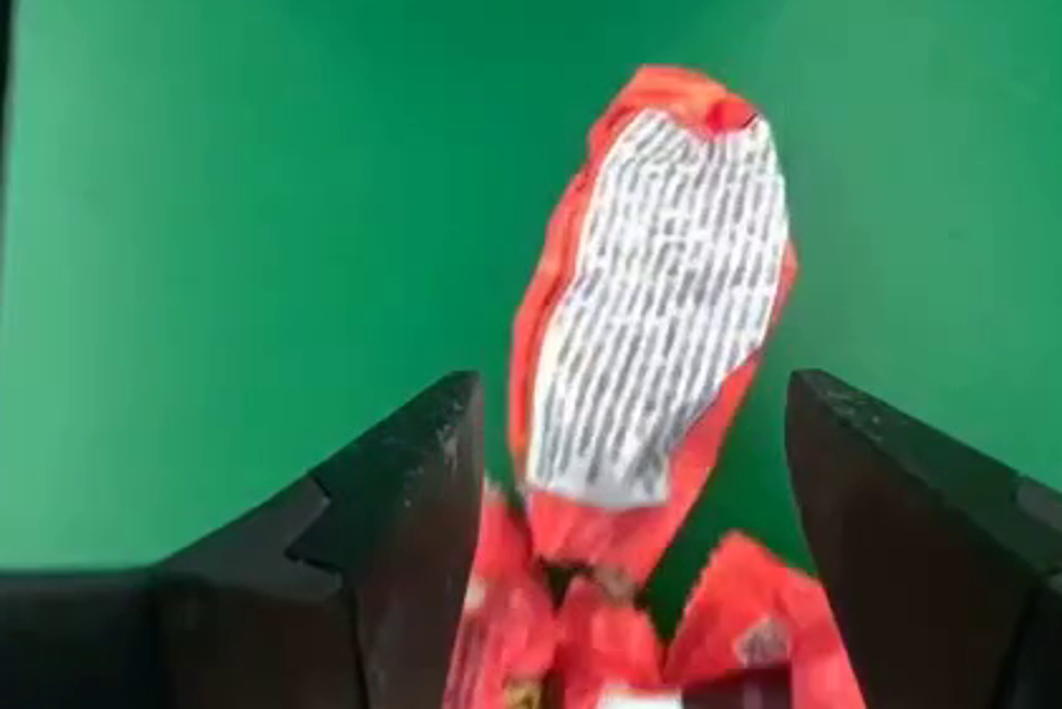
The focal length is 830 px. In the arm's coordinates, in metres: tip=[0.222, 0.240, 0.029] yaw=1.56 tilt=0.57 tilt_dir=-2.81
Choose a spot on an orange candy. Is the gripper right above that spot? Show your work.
Orange candy: at (647, 336)
Where the gripper would land: (653, 412)
Offset right in the image ≈ -0.001 m
Offset up in the image ≈ 0.011 m
Image right, in the arm's axes = (cos(yaw), sin(yaw)) = (cos(1.56), sin(1.56)) = (0.011, 1.000)
Image up, in the arm's axes = (-sin(yaw), cos(yaw)) = (-1.000, 0.011)
Move = offset right × image right + offset up × image up = -0.001 × (0.011, 1.000) + 0.011 × (-1.000, 0.011) = (-0.011, -0.001) m
New position = tip + move = (0.222, 0.240) + (-0.011, -0.001) = (0.211, 0.239) m
Distance to move = √((-0.011)² + (-0.001)²) = 0.011 m
Lined up (within 0.02 m)? 0.011 < 0.02, so yes
